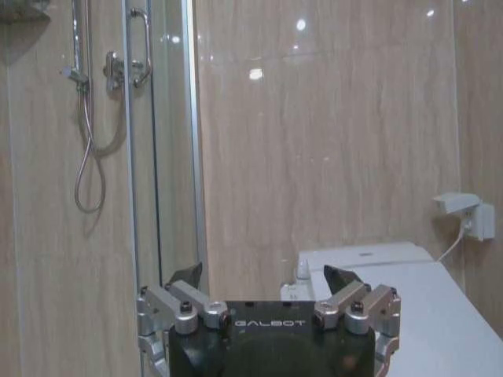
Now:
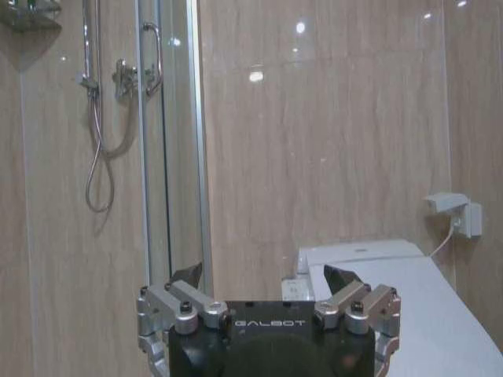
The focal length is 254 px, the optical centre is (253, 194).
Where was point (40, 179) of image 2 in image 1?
[28, 178]
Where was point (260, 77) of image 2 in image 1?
[258, 71]
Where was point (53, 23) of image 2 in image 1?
[41, 15]
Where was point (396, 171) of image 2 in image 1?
[402, 170]
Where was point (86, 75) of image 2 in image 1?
[76, 69]
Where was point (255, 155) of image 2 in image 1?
[254, 153]
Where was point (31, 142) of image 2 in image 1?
[19, 139]
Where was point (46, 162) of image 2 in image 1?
[34, 161]
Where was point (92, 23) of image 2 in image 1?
[82, 13]
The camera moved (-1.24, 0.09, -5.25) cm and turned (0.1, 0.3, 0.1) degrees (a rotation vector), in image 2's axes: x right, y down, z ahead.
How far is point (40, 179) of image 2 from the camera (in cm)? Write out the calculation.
Match in image 1: (28, 178)
Lens distortion: small
Corrected for the turn = (28, 178) rotated by (-0.1, -0.3, -0.1) degrees = (26, 179)
Disparity in x = 26 - 40 = -14 px
Pixels from centre = 26 - 253 = -227 px
Depth = (focal length · move right - pixels from centre · move ahead) / disparity = (254 · (-1.24) - (-227) · (-5.25)) / (-14) = (-314.96 - 1191.75) / (-14) = -1506.71 / (-14) = 107.6 cm
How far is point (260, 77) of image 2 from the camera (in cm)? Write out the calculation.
Match in image 1: (258, 71)
Lens distortion: small, but non-square pixels can throw off triangulation
Estimated depth ≈ 110.1 cm
